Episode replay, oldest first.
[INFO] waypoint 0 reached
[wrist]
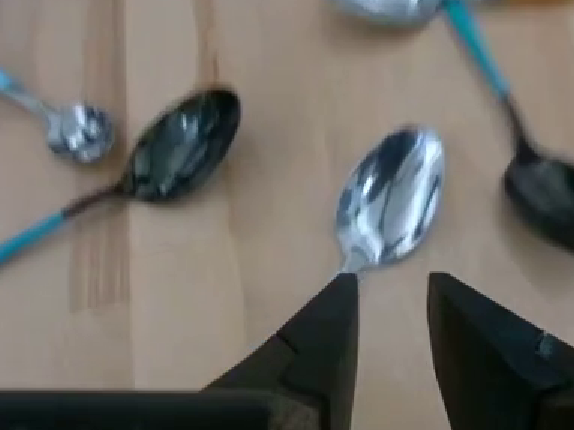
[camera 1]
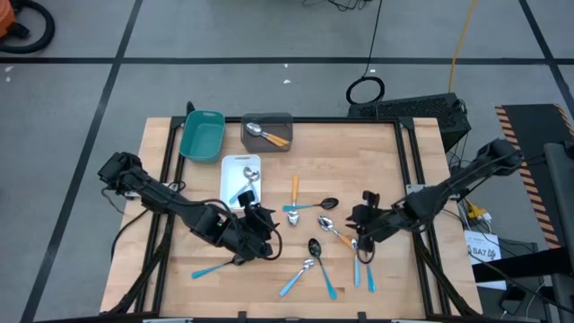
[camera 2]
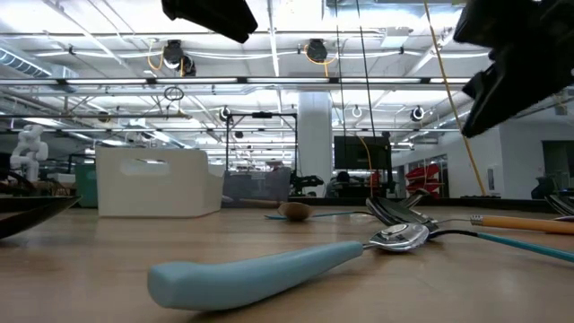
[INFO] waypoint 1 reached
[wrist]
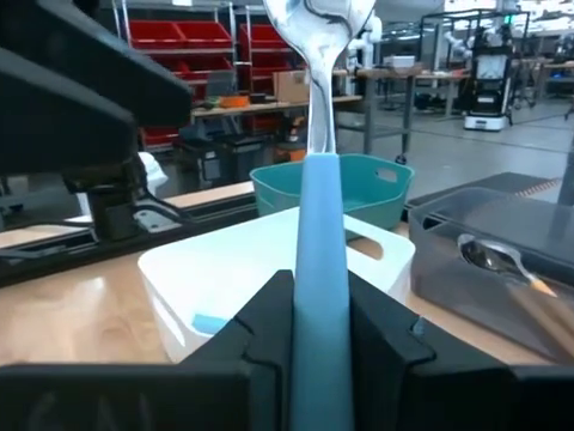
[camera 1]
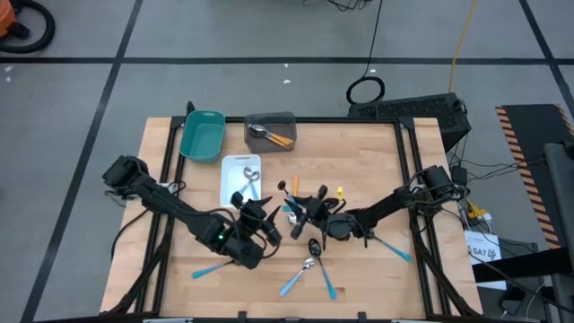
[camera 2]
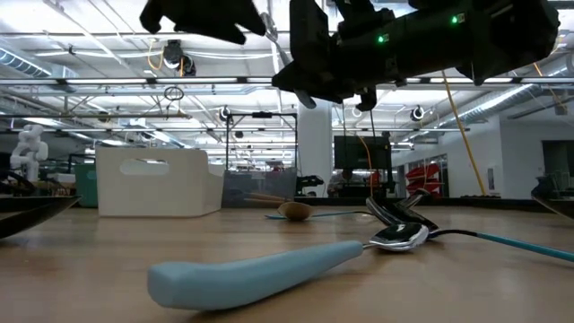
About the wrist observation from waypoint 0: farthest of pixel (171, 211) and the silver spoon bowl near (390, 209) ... pixel (171, 211)
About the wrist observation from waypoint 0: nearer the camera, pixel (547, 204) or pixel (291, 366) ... pixel (291, 366)
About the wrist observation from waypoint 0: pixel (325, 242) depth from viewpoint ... 21.2 cm
